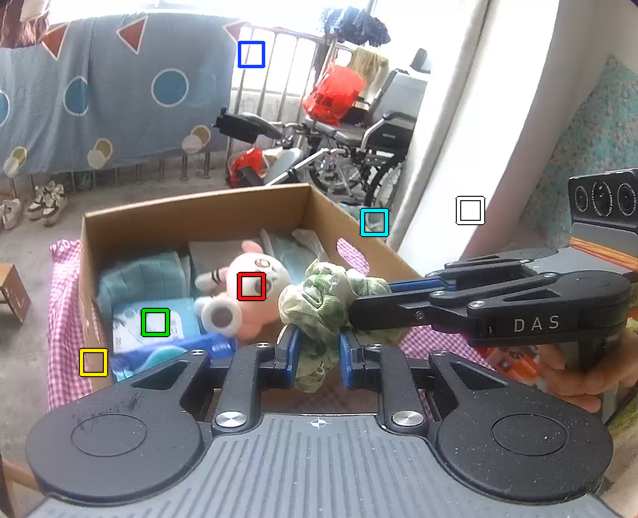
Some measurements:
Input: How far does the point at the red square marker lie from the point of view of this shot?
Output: 35.5 centimetres.
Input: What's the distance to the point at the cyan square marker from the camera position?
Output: 147.5 centimetres.
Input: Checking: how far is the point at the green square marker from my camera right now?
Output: 31.6 centimetres.
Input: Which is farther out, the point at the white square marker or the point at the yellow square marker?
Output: The point at the white square marker.
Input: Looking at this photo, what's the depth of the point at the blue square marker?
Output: 143.3 centimetres.
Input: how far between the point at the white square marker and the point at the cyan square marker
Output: 54.7 centimetres.
